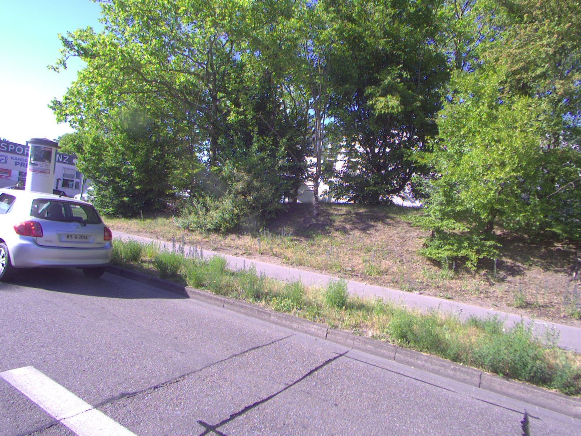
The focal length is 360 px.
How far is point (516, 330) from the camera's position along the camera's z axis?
209 inches

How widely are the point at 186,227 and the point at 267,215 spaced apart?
3388 mm

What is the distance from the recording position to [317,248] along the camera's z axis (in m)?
11.9

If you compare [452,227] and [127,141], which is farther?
[127,141]

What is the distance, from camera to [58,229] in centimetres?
605

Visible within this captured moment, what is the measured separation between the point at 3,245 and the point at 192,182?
9.14m

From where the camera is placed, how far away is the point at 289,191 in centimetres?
1619

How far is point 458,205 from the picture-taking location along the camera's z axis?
9.90 meters

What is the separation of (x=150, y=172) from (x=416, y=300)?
43.5 feet

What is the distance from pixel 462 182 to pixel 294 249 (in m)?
5.43

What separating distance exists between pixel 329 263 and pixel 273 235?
331 centimetres

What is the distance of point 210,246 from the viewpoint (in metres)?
12.3

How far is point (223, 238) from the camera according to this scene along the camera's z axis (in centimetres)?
1335

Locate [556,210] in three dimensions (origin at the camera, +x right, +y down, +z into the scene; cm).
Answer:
(717, -19, 964)

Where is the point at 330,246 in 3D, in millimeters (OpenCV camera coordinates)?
(1362, 934, 12030)

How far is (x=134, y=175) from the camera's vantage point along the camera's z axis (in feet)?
52.3

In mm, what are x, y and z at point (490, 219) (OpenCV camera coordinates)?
(5057, 56, 9068)

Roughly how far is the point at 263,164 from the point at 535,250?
34.3 ft

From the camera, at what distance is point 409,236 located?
1199 centimetres

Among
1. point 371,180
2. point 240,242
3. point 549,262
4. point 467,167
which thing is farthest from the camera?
point 371,180

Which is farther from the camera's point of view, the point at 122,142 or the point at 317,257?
the point at 122,142

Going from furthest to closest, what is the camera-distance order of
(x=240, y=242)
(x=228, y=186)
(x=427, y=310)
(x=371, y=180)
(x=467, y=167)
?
(x=371, y=180), (x=228, y=186), (x=240, y=242), (x=467, y=167), (x=427, y=310)

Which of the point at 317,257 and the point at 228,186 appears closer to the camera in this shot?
the point at 317,257
